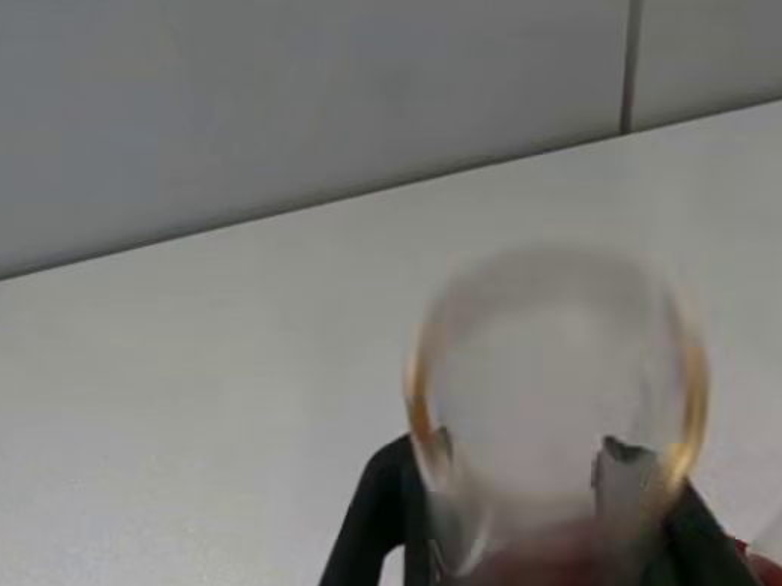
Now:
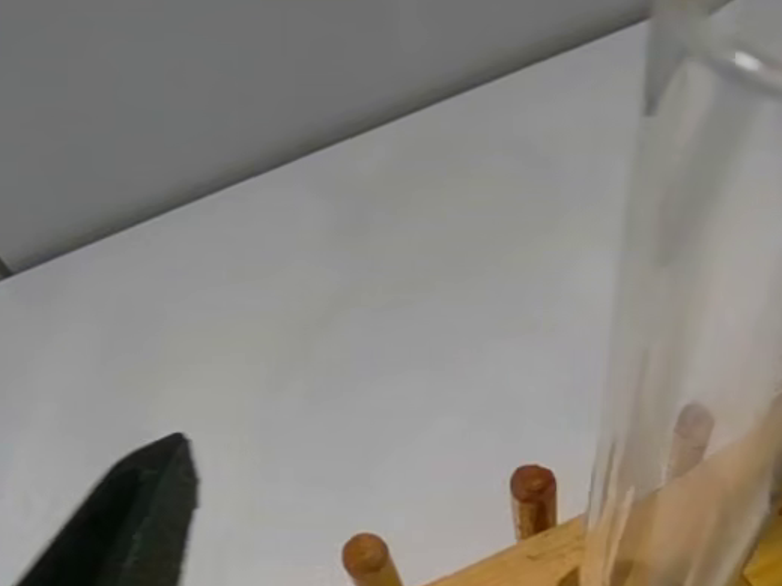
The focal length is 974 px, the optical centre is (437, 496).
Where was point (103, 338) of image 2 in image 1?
[747, 215]
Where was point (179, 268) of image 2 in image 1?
out of view
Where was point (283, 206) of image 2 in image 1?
out of view
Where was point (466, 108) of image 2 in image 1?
out of view
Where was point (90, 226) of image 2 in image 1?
[731, 96]
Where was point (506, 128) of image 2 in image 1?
out of view
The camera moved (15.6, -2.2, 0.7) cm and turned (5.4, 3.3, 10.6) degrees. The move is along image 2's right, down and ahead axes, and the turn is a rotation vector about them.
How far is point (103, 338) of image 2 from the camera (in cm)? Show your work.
In image 1: (747, 215)
Lens distortion: small
Without the rotation = (747, 215) rotated by (-5.4, -3.3, -10.6) degrees = (634, 270)
Parallax in x = 634 - 103 = 531 px
Pixels from centre = 634 - 437 = 197 px
Depth = (focal length * move right - pixels from centre * move ahead) / parallax = (974 * 15.6 - 197 * 0.7) / 531 = (15194.4 - 137.9) / 531 = 15056.5 / 531 = 28.4 cm
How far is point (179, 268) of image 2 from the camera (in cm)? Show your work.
In image 1: out of view, so can't triangulate
Depth ≈ 28.9 cm
